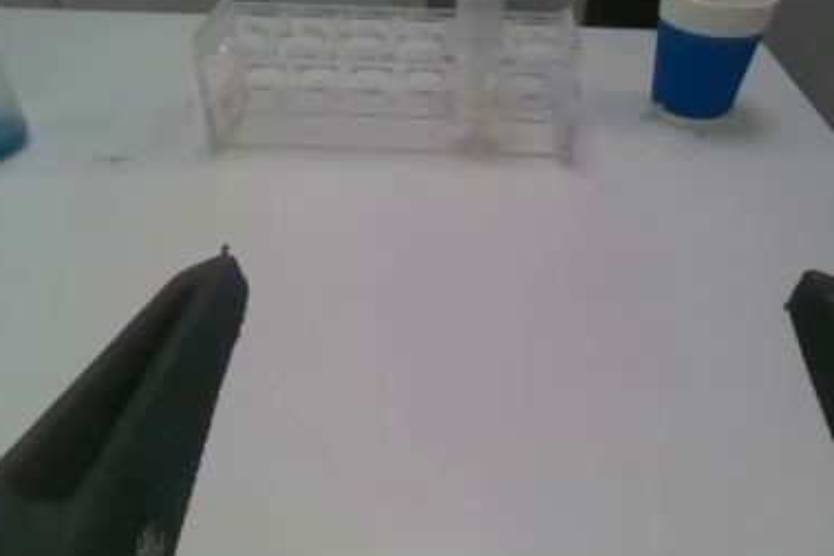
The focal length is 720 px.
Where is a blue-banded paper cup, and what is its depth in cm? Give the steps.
Position in the image: (715, 20)
Opposite edges: (658, 40), (755, 49)
Apparent size = √((755 − 658)² + (49 − 40)²) = 97 px
Physical size ≈ 6.4 cm
Distance = focal length × physical size / apparent size = 720 × 6.4 / 97 = 47.5 cm
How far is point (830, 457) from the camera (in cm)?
30.3
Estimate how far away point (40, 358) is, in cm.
33.3
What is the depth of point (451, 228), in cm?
41.6
